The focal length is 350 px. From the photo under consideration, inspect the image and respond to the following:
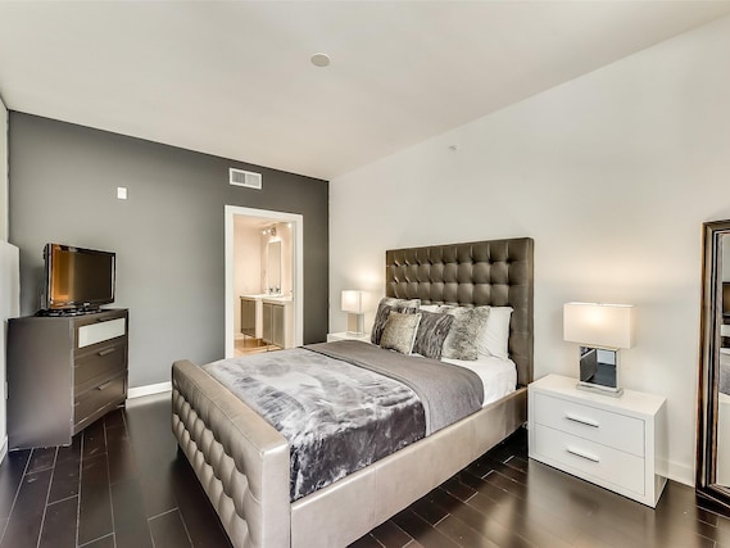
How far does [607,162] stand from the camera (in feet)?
8.06

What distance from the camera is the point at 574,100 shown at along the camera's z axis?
103 inches

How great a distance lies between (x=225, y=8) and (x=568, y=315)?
277 cm

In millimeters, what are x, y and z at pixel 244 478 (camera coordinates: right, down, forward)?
(-497, 841, 1436)

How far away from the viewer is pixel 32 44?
7.11 ft

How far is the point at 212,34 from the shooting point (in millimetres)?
2076

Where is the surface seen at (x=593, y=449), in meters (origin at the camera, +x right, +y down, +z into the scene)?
(1.41, 1.09, 2.15)

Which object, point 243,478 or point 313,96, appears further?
point 313,96

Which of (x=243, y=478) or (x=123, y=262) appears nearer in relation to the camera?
(x=243, y=478)

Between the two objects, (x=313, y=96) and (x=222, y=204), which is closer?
(x=313, y=96)

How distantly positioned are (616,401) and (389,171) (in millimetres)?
3150

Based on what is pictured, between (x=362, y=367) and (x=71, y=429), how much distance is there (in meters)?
2.24

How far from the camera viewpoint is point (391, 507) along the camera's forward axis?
69.2 inches

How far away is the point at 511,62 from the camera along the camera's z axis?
2369 millimetres

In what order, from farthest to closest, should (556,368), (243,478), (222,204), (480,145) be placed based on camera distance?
(222,204) > (480,145) > (556,368) > (243,478)

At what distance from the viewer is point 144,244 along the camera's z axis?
12.2 feet

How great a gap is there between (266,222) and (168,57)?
463cm

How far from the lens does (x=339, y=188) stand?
502 cm

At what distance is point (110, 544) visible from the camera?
64.6 inches

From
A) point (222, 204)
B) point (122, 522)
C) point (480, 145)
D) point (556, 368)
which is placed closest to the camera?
point (122, 522)

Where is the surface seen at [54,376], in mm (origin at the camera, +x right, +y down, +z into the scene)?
(-2300, 760, 2583)

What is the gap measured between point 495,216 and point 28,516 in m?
3.68

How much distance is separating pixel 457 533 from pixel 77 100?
4.06 meters
